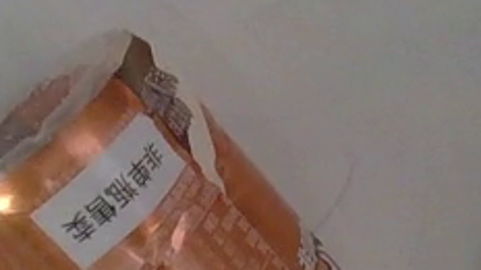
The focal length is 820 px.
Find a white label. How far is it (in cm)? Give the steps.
Pixel: (92, 214)
Edges: (59, 244), (166, 143)
Span in pixels = sqrt((166 - 59)**2 + (244 - 143)**2) = 147 px
Actual span ~ 2.6 cm
Depth = focal length * actual span / span in pixels = 820 * 2.6 / 147 = 14.5 cm
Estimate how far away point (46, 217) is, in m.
0.140
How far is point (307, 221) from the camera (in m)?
0.228
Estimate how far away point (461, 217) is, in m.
0.251
